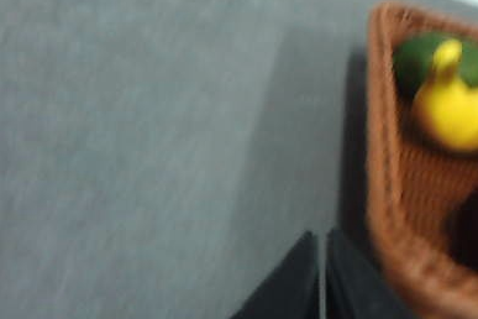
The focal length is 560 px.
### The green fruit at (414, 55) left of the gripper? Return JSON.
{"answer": false}

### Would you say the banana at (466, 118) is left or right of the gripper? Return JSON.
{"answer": "right"}

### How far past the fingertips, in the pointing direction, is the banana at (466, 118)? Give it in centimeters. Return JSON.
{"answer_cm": 22.7}

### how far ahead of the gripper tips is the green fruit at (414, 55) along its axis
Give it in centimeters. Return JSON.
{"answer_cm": 29.3}

